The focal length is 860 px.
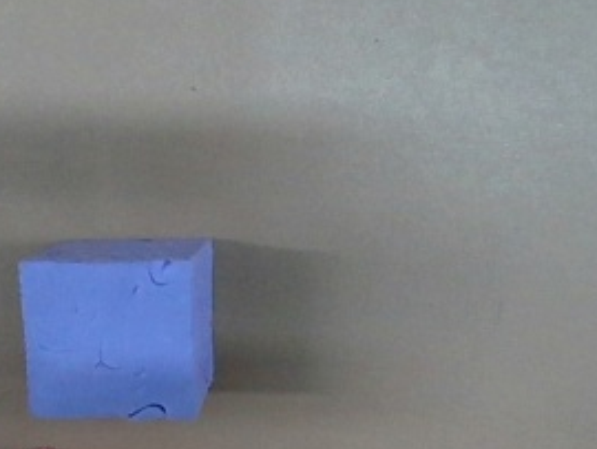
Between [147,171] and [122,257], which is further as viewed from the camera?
[147,171]

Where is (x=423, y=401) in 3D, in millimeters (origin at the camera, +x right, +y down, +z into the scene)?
(53, 76, 364)

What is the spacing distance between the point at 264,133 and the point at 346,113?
34 millimetres

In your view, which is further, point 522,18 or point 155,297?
point 522,18

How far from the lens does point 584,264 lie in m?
0.357

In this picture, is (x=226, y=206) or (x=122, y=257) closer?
(x=122, y=257)

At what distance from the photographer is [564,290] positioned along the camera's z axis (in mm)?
359

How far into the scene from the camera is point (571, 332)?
0.361 metres

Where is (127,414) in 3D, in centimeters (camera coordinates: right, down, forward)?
(-6.3, 6.9, 30.5)

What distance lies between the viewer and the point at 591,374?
1.190ft

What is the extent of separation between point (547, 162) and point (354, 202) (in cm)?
7.8

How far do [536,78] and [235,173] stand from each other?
0.409 ft

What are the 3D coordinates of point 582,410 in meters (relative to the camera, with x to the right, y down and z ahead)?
(0.121, 0.080, 0.364)

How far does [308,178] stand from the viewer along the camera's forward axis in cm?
35.4

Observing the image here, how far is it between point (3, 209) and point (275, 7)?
0.453ft

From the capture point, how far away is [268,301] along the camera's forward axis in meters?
0.359

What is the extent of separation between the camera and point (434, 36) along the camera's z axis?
347 millimetres

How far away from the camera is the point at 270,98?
350 millimetres

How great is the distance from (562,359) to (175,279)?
0.171 metres

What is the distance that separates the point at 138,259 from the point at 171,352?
35mm

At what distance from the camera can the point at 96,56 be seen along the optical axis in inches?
13.71
